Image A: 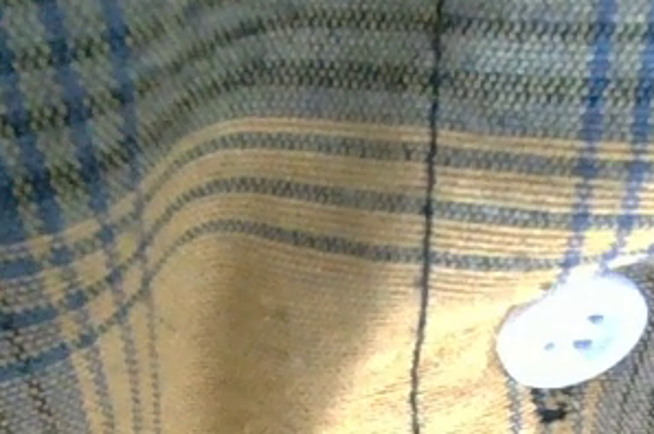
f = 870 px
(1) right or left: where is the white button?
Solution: Right.
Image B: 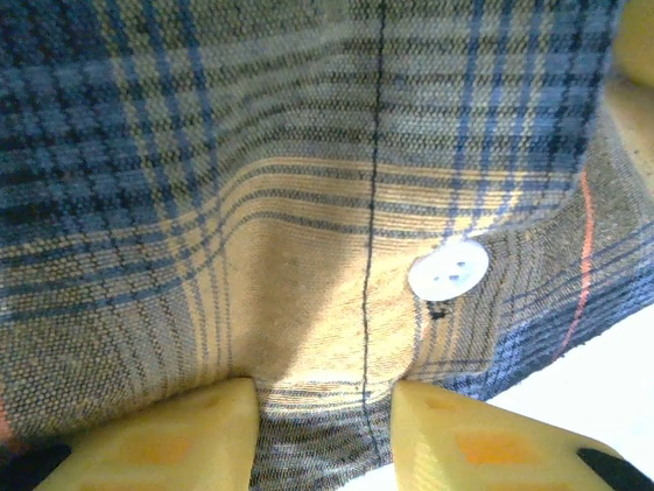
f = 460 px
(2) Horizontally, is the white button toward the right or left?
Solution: Right.
